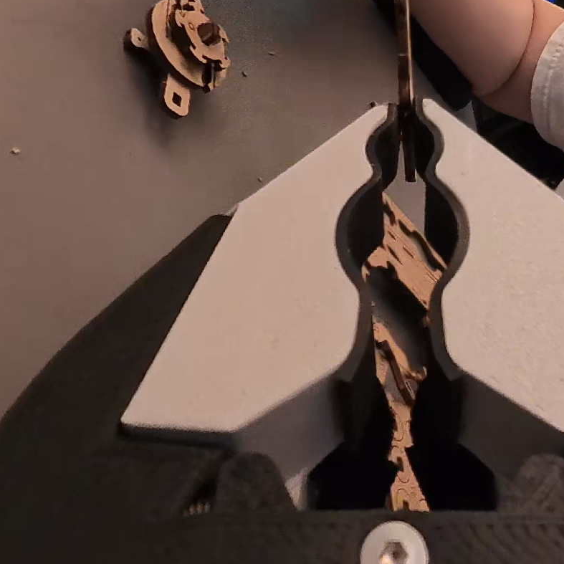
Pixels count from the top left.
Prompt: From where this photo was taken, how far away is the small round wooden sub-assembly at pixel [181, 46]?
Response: About 178 millimeters

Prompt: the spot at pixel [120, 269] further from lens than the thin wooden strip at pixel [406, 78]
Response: Yes

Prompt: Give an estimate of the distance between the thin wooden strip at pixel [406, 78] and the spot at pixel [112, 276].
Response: About 89 millimeters

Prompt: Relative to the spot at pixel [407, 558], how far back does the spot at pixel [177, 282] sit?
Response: About 34 millimeters

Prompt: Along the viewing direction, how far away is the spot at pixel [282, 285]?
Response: About 86 millimeters

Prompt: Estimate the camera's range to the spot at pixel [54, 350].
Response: About 144 millimeters

